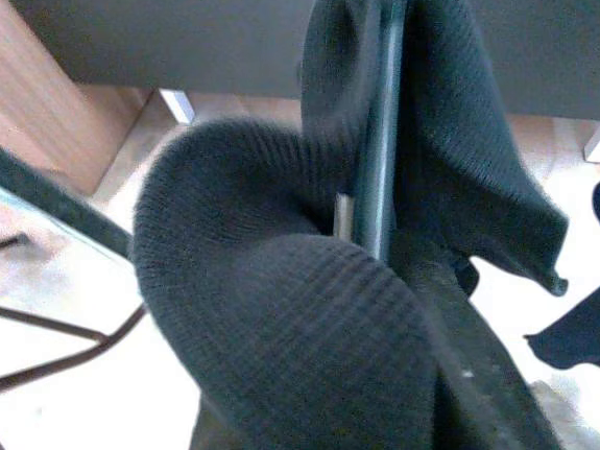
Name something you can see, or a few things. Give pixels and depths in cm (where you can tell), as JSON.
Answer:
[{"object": "knit folds", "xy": [289, 332], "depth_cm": 6.0}, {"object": "thin dark hanger stem", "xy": [377, 133]}]

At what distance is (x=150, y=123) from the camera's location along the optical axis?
111.8cm

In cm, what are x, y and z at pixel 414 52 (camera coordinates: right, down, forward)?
(2.2, -3.3, 8.1)

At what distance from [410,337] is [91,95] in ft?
3.506

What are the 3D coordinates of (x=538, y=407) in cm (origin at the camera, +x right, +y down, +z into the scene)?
(3.6, 2.7, 6.2)

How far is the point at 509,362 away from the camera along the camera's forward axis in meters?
0.065

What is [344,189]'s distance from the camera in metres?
0.072

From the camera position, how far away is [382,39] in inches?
3.10

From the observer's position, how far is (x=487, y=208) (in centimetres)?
8.9

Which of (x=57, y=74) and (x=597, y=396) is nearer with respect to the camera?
(x=597, y=396)

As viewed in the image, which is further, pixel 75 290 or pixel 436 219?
pixel 75 290

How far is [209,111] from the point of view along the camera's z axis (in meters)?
1.109

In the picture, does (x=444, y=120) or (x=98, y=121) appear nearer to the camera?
(x=444, y=120)

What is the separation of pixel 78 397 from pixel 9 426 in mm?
124

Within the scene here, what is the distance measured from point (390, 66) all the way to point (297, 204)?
31 millimetres

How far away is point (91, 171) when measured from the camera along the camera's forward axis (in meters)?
1.010

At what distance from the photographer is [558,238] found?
0.090 meters

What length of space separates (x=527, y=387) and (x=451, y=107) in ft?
0.167
